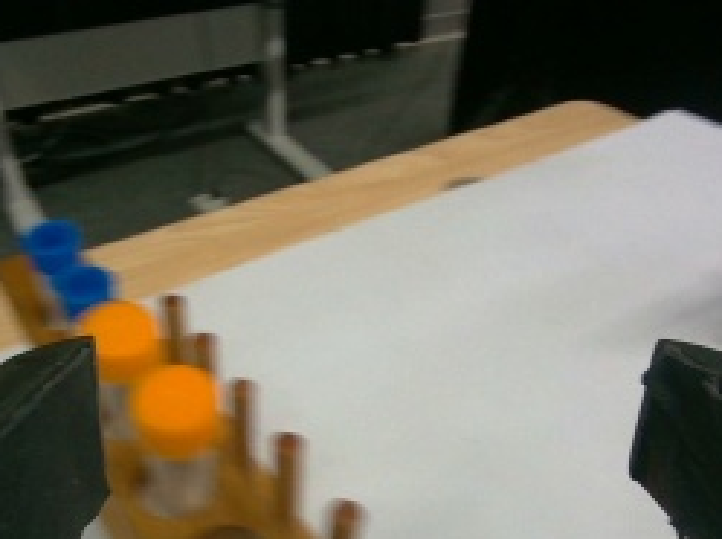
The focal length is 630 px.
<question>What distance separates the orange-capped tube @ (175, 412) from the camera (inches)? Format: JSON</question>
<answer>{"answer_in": 5.6}</answer>
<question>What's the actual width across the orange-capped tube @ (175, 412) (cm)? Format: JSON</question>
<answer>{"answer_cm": 1.8}</answer>
